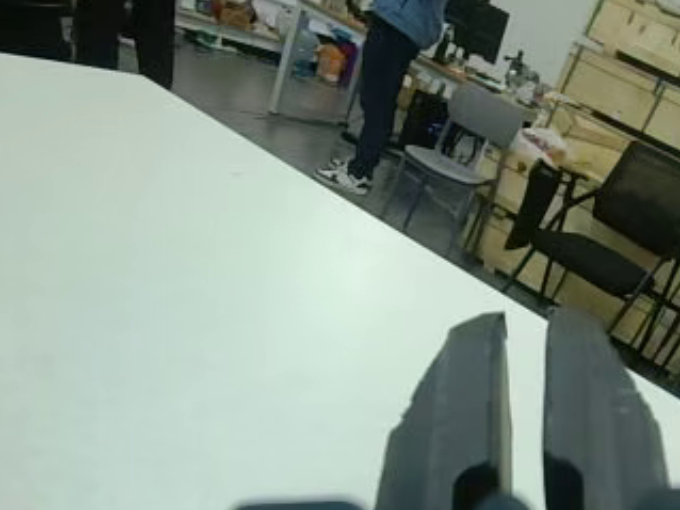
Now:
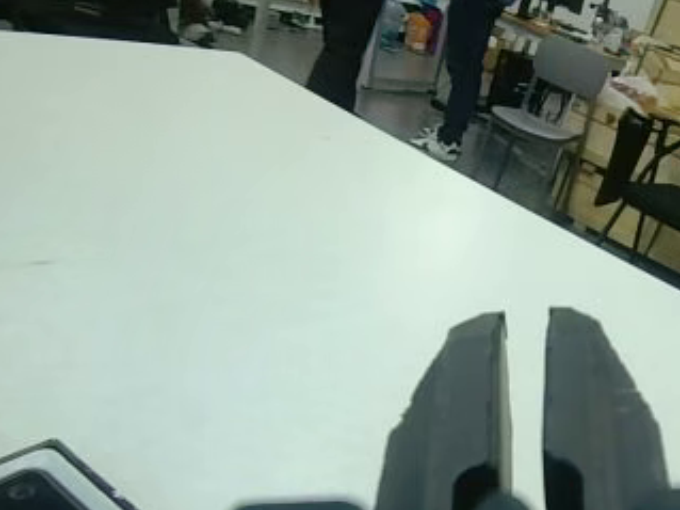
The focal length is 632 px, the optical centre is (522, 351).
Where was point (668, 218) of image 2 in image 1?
[574, 266]
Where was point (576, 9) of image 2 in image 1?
[491, 59]
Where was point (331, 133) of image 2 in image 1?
[241, 169]
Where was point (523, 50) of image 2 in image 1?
[438, 92]
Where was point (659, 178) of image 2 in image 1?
[567, 227]
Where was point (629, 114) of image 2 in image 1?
[540, 165]
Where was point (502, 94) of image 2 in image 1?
[415, 133]
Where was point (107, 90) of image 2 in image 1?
out of view
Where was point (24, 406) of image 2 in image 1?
out of view
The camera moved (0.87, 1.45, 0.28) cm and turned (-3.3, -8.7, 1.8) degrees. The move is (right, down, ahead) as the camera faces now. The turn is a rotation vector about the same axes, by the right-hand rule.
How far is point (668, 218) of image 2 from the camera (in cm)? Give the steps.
Same point in image 1: (574, 266)
Lens distortion: small
Without the rotation = (574, 266) rotated by (3.3, 8.7, -1.8) degrees = (670, 223)
Shift in y = 223 - 218 = 5 px, too small to triangulate
Depth: about 217.1 cm
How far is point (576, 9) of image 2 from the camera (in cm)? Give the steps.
Same point in image 1: (491, 59)
Lens distortion: small
Without the rotation = (491, 59) rotated by (3.3, 8.7, -1.8) degrees = (578, 12)
Shift in y = 12 - 9 = 3 px, too small to triangulate
Depth: about 360.2 cm
